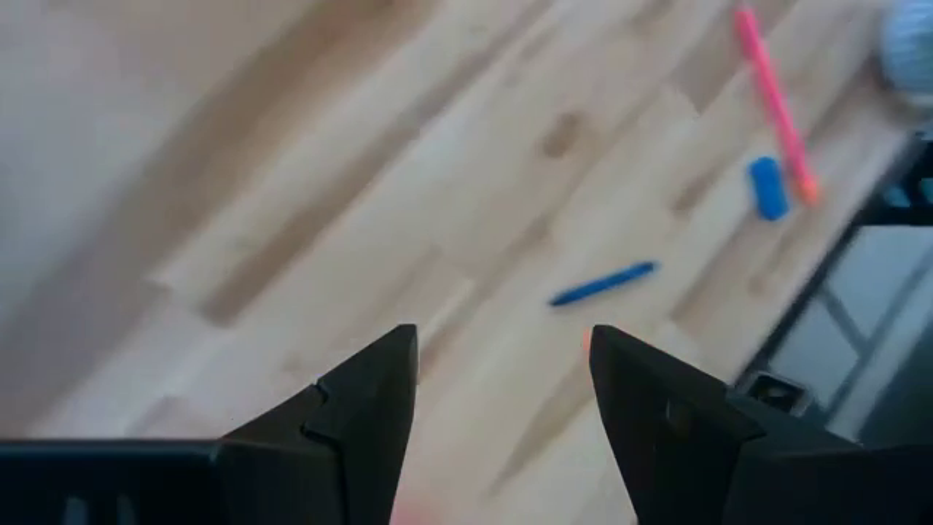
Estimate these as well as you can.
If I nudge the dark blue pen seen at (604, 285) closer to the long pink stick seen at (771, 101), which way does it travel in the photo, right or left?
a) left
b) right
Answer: b) right
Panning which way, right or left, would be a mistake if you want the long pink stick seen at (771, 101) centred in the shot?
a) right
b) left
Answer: b) left
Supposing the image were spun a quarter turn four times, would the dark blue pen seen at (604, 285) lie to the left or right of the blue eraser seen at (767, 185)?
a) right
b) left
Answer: b) left
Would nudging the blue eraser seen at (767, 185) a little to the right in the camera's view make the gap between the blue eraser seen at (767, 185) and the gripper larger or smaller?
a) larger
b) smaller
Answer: a) larger
